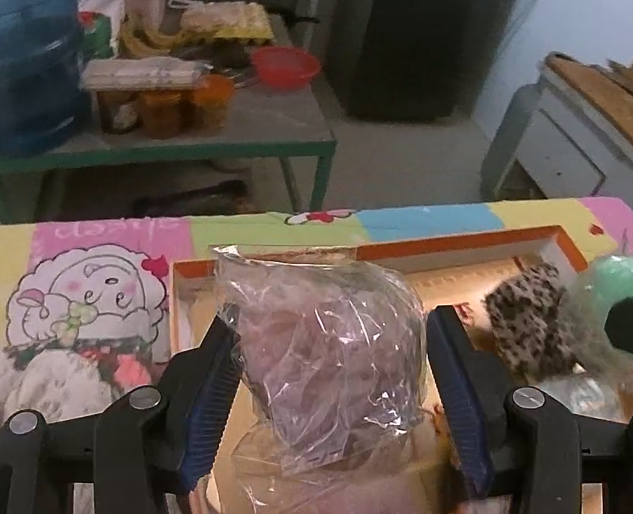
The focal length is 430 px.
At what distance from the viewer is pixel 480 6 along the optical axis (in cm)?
160.3

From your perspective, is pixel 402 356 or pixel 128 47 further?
pixel 128 47

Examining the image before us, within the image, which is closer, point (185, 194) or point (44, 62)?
point (44, 62)

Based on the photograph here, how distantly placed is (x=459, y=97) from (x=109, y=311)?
2.15 m

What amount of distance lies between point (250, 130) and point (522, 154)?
78.3 centimetres

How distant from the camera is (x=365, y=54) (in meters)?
1.69

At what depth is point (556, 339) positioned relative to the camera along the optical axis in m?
0.24

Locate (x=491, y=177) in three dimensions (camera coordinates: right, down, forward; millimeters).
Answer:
(684, -301, 1577)

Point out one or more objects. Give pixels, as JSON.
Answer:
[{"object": "pink bagged toy", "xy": [329, 353]}]

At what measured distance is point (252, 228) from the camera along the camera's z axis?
0.31m

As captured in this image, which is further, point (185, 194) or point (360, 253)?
point (185, 194)

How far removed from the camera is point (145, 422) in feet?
0.24

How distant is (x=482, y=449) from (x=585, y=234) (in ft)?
1.26

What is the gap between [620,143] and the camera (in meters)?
0.76

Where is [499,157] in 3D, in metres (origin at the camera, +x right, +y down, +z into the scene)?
(0.691, -0.363, 1.498)

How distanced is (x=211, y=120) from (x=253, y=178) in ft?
2.26

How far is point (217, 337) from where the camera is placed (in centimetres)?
10.1

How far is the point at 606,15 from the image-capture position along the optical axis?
3.845 feet
